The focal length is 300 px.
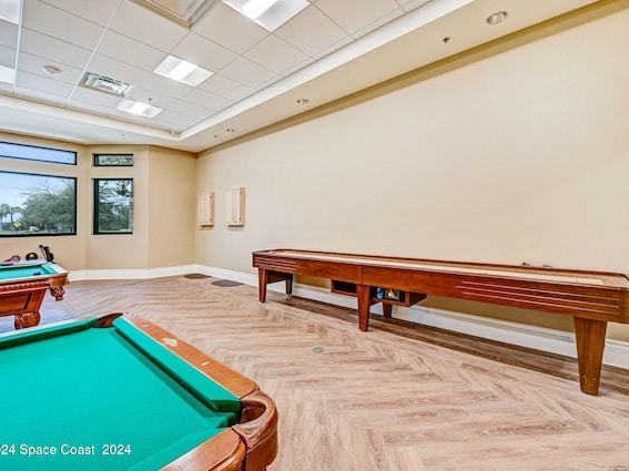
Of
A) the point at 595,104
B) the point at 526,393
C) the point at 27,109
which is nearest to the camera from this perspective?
the point at 526,393

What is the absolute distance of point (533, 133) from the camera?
2.87 meters

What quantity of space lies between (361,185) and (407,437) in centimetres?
317

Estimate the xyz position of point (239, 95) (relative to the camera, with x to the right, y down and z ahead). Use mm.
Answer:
(-1179, -2217, 4834)

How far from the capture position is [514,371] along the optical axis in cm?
242

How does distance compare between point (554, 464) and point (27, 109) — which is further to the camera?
point (27, 109)

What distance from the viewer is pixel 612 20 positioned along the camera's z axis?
2494 millimetres

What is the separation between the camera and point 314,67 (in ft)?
12.7

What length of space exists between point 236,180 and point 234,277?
2.10 meters

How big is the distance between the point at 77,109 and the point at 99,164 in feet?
6.41

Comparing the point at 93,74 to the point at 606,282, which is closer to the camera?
the point at 606,282

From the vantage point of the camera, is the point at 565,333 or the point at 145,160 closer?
the point at 565,333

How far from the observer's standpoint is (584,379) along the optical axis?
2.10 m

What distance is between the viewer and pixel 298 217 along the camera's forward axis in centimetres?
515

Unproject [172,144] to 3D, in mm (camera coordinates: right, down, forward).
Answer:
(-3224, -2084, 7063)

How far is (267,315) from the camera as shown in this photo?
13.6ft

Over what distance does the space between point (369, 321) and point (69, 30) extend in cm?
464

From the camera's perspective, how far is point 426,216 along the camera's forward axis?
3608 mm

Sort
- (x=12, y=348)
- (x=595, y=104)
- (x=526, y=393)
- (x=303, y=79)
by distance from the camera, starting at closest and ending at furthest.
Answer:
(x=12, y=348), (x=526, y=393), (x=595, y=104), (x=303, y=79)

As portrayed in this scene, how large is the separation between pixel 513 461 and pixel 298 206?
419 cm

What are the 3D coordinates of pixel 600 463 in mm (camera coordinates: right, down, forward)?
(1479, 1178, 1475)

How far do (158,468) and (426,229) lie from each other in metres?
3.46

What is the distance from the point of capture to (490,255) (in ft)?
10.2
